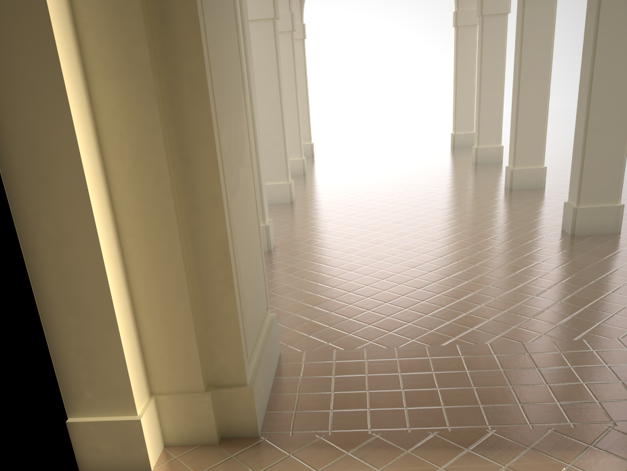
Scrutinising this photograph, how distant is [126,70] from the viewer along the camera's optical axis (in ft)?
12.2

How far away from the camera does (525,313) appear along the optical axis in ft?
20.8

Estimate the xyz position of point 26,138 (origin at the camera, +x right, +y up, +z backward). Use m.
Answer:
(-1.64, 0.54, -3.55)

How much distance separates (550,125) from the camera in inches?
966

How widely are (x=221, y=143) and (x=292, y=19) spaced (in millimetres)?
12813

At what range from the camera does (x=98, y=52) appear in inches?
146

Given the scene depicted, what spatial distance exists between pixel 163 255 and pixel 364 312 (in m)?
3.20

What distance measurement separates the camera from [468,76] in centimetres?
1971

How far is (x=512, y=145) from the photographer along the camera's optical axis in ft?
41.8

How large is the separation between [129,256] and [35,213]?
62 centimetres

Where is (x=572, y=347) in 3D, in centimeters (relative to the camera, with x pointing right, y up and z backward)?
(243, -104, -547)

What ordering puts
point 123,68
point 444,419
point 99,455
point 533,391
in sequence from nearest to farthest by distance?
point 123,68 < point 99,455 < point 444,419 < point 533,391

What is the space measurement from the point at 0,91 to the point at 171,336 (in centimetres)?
179

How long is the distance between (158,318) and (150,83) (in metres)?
1.52

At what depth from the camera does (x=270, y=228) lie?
31.3ft

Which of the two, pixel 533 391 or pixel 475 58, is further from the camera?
pixel 475 58

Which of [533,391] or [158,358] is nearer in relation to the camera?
[158,358]

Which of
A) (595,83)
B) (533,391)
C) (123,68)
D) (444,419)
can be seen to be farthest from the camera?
(595,83)

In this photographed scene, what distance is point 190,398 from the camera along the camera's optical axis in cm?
422

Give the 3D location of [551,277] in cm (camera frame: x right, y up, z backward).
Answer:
(295, -52, -736)

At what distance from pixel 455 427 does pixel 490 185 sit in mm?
9884

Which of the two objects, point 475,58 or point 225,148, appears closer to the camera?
point 225,148

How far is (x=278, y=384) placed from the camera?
5165 mm
